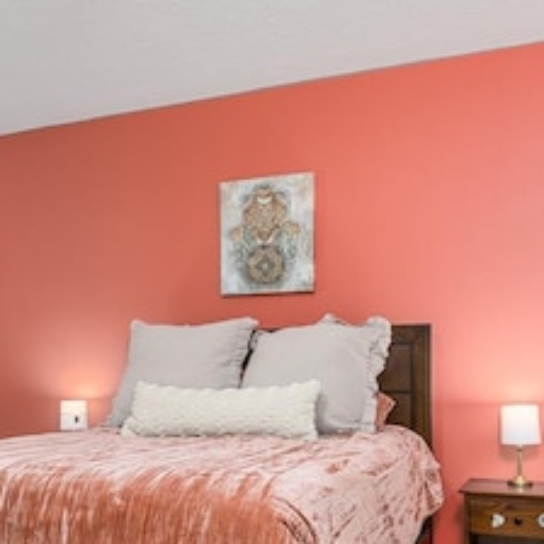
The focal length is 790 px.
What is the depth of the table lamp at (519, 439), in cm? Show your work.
Endpoints: (518, 402), (522, 489)
Actual size ≈ 35.0 cm
Apparent size = √((522 - 518)² + (489 - 402)²) = 87 px
Depth = focal length · actual size / apparent size = 790 · 35.0 / 87 = 317.8 cm
